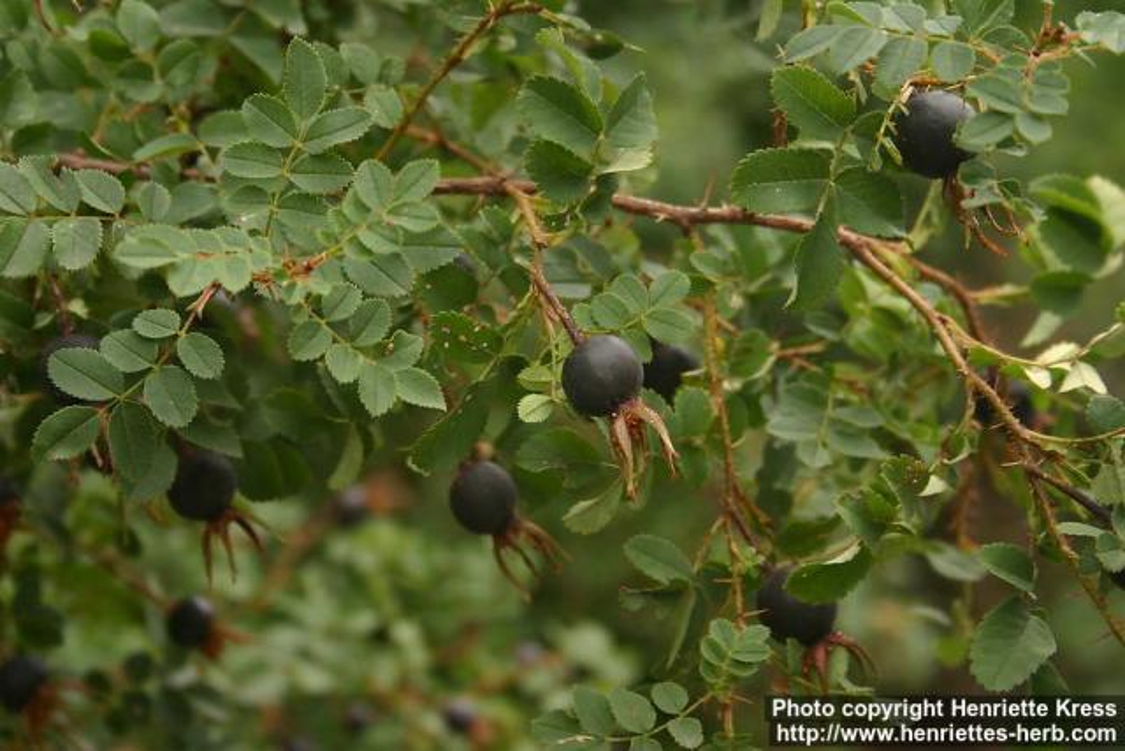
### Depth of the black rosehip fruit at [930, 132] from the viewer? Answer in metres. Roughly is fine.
0.29 metres

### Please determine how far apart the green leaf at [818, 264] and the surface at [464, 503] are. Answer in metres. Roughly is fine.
0.08 metres

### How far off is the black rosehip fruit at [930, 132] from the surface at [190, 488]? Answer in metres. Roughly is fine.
0.13 metres

